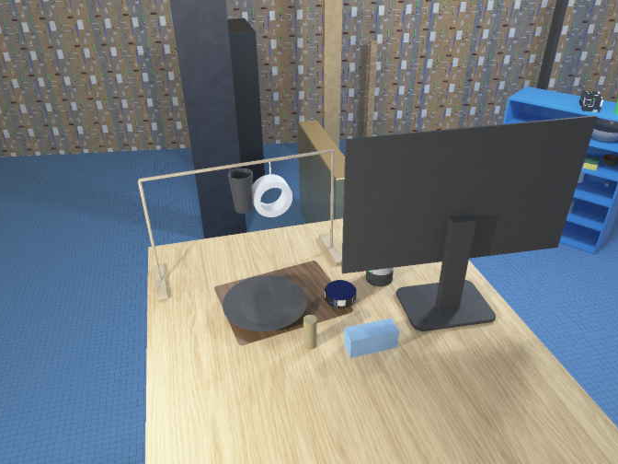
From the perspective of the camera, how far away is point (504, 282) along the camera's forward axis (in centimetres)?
271.9

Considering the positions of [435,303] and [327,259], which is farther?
[327,259]

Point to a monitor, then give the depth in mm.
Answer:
(458, 205), 1217 mm

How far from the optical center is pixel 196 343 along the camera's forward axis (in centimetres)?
127.3

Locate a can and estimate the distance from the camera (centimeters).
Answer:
(340, 294), 137.4 centimeters

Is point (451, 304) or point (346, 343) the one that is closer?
point (346, 343)

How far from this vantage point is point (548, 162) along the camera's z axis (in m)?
1.200

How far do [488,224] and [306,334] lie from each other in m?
0.511

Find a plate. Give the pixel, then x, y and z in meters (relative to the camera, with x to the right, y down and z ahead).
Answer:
(264, 303), at (-0.121, 0.193, 1.392)

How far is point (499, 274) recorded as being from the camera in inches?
109.10

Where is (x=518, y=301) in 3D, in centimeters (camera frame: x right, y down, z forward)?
(102.4, 34.1, 259.2)

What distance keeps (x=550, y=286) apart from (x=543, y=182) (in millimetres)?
1654

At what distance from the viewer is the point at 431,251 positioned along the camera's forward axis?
127.7cm

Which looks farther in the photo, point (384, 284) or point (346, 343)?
point (384, 284)

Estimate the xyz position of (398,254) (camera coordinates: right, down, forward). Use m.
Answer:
(0.216, 0.055, 1.262)

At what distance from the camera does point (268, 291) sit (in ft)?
4.705

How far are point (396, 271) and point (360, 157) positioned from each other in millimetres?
517

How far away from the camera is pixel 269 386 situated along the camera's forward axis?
1162 mm

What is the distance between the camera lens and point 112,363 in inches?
88.83

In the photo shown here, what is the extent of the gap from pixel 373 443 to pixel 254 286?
557mm
